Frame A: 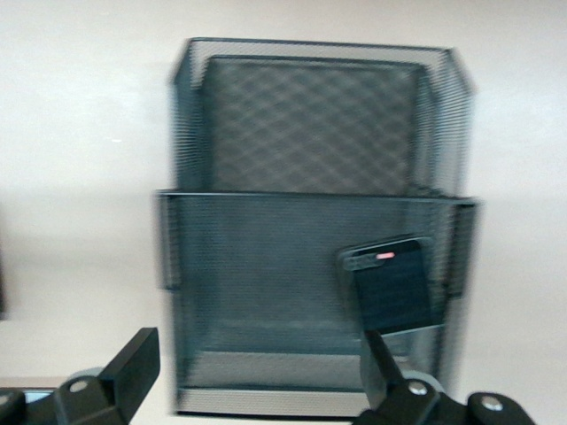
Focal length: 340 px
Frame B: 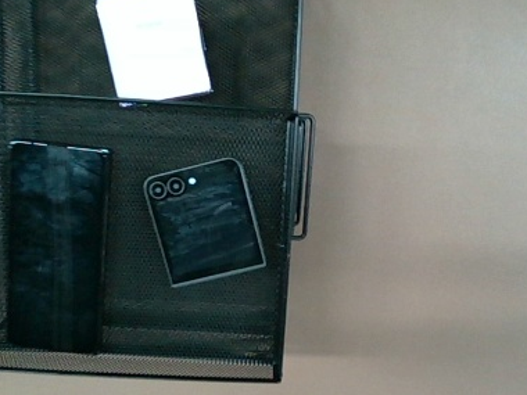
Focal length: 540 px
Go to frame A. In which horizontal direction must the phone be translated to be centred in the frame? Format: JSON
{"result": "left"}
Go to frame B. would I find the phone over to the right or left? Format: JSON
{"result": "left"}
